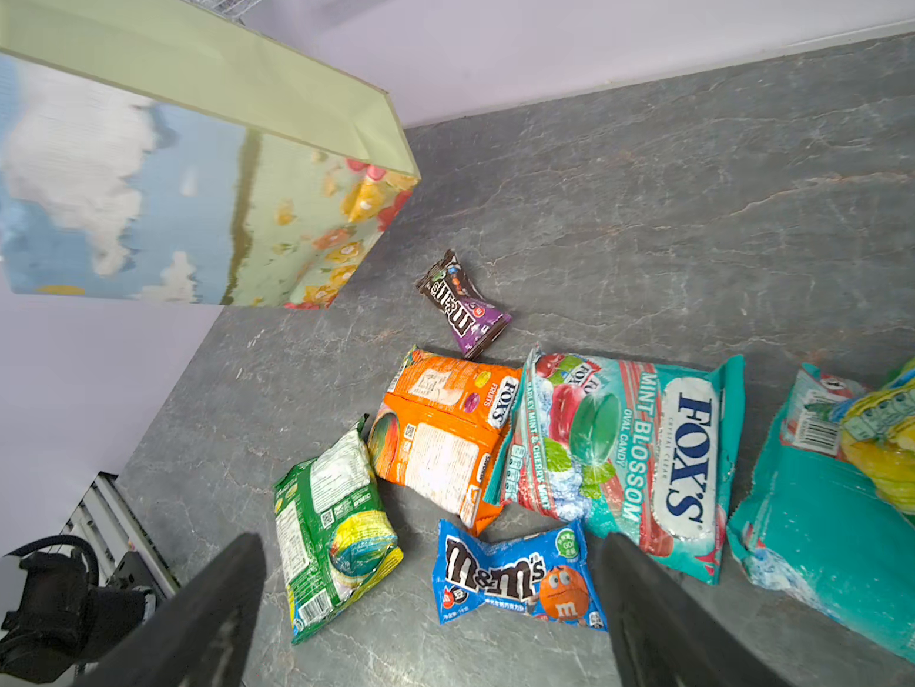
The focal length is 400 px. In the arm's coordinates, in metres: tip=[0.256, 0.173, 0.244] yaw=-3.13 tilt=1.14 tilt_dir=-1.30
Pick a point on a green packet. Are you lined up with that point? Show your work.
Green packet: at (339, 550)
Where the gripper would land if it went straight down: (598, 604)
Gap right in the image ~ -0.199 m
Gap up in the image ~ 0.036 m
Image right, in the arm's axes = (cos(yaw), sin(yaw)) = (cos(-3.13), sin(-3.13)) = (-1.000, -0.012)
Image up, in the arm's axes = (-sin(yaw), cos(yaw)) = (0.012, -1.000)
Move = gap right * image right + gap up * image up = -0.199 * (-1.000, -0.012) + 0.036 * (0.012, -1.000) = (0.199, -0.034) m
Goal = tip + move = (0.256, 0.173) + (0.199, -0.034) = (0.455, 0.139) m
Distance to move = sqrt(0.199**2 + (-0.034)**2) = 0.202 m
Lined up (within 0.02 m)? 0.202 >= 0.02, so no
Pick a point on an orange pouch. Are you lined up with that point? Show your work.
Orange pouch: at (441, 424)
Where the gripper would land if it went straight down: (598, 604)
Gap right in the image ~ -0.095 m
Gap up in the image ~ 0.121 m
Image right, in the arm's axes = (cos(yaw), sin(yaw)) = (cos(-3.13), sin(-3.13)) = (-1.000, -0.012)
Image up, in the arm's axes = (-sin(yaw), cos(yaw)) = (0.012, -1.000)
Move = gap right * image right + gap up * image up = -0.095 * (-1.000, -0.012) + 0.121 * (0.012, -1.000) = (0.096, -0.120) m
Goal = tip + move = (0.256, 0.173) + (0.096, -0.120) = (0.352, 0.053) m
Distance to move = sqrt(0.096**2 + (-0.120)**2) = 0.154 m
Lined up (within 0.02 m)? 0.154 >= 0.02, so no
